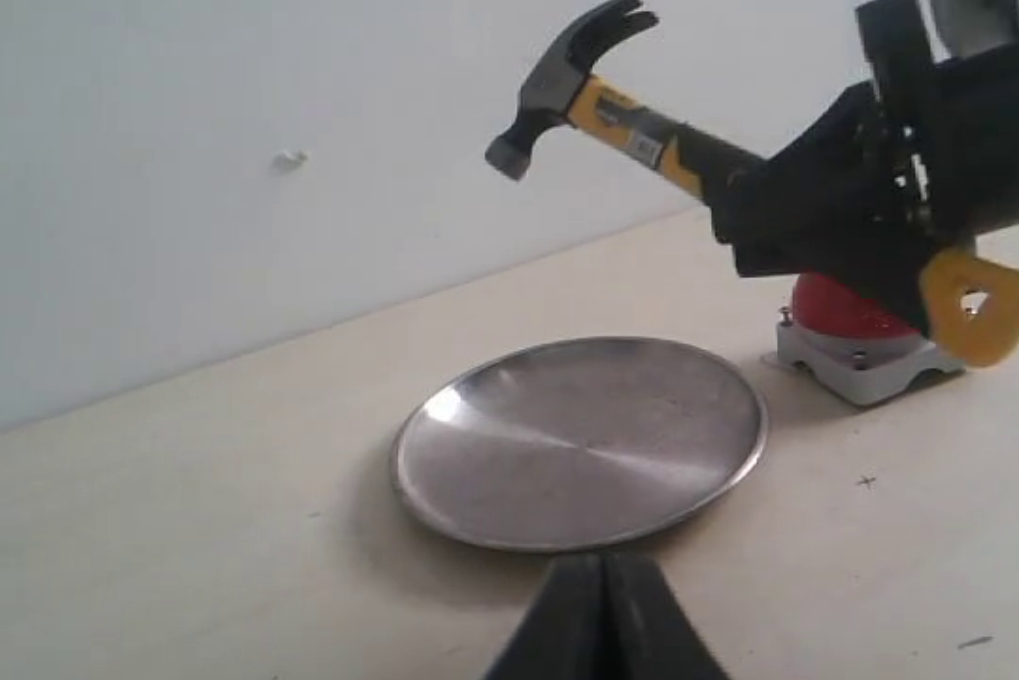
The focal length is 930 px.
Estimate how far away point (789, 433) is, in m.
0.50
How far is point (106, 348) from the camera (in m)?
0.65
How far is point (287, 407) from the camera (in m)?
0.61
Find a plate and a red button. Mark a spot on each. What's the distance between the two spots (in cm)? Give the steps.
Plate: pixel (576, 441), depth: about 52.0 cm
Red button: pixel (840, 310), depth: about 51.1 cm
Offset across the image: about 16.2 cm
Depth offset = 52.0 - 51.1 = 0.9 cm
Distance = sqrt(offset across the image^2 + depth offset^2) = sqrt(16.2^2 + 0.9^2) = 16.2 cm
